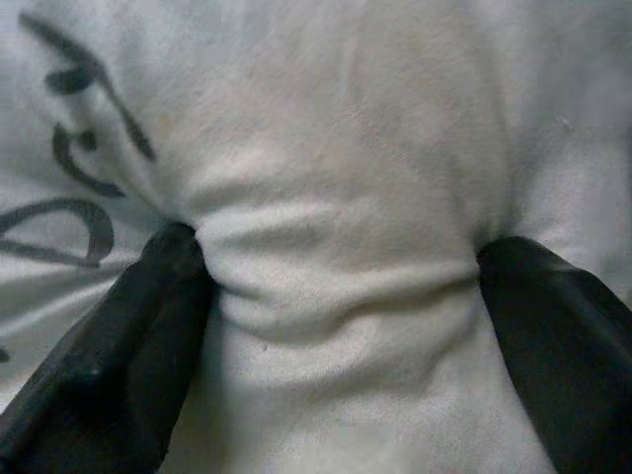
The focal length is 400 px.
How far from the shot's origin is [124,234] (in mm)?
89

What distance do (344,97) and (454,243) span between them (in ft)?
0.123

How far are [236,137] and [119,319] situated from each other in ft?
0.117

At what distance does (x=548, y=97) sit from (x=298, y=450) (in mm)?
90

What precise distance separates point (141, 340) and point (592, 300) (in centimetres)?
7.2

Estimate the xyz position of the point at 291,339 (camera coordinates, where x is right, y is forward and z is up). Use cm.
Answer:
(-0.5, 7.8, -2.0)

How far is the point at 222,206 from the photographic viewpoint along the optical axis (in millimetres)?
75

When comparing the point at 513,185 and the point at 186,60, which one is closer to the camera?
the point at 186,60

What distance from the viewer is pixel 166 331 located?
0.070m

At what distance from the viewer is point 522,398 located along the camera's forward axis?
0.083m

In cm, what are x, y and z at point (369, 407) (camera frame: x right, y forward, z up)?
(1.0, 8.1, -3.4)

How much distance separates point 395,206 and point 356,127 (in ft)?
0.053

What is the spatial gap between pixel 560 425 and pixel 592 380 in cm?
1.4

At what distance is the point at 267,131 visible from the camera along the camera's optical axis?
7.1 centimetres

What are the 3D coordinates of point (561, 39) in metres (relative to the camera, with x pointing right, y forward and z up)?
(0.051, 0.085, 0.041)

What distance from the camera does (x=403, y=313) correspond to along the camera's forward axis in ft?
0.261

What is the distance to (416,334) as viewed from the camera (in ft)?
0.262

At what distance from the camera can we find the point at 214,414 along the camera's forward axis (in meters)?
0.084

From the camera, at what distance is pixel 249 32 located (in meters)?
0.068
